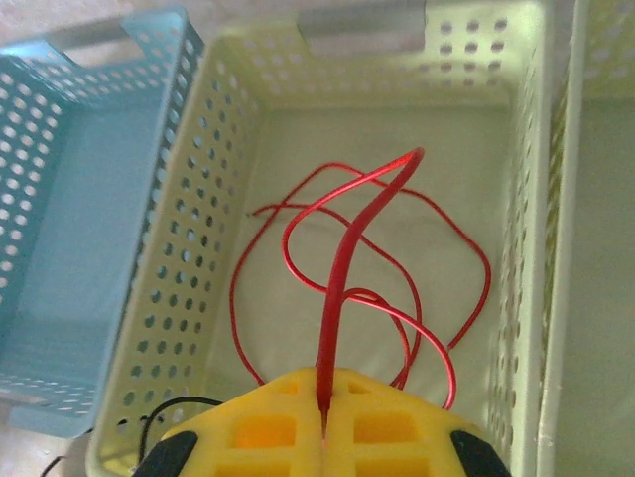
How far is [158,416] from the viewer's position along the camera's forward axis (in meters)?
0.24

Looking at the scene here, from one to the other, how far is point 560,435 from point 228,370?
20.9 centimetres

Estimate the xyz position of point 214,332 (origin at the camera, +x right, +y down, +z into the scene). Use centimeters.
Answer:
(-7.7, 6.7, 29.0)

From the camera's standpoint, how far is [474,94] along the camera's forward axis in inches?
10.90

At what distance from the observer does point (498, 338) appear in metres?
0.23

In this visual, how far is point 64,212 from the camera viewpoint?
1.233 feet

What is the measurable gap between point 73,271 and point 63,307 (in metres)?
0.03

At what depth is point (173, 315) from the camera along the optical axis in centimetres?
25.1

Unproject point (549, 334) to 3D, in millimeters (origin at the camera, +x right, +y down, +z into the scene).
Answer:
(96, 38, 160)

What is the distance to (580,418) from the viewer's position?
8.33 inches

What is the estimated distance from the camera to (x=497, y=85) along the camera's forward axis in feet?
0.88

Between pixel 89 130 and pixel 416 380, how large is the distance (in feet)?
1.27

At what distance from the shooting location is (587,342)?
8.66 inches

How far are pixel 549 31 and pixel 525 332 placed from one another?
149 mm

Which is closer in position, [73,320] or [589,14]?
[589,14]

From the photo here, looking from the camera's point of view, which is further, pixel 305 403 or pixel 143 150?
pixel 143 150

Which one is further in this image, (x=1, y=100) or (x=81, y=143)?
(x=81, y=143)

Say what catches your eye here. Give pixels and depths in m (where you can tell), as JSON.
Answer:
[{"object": "pale yellow basket", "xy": [203, 230], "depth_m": 0.272}, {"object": "red cable", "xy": [343, 263]}]
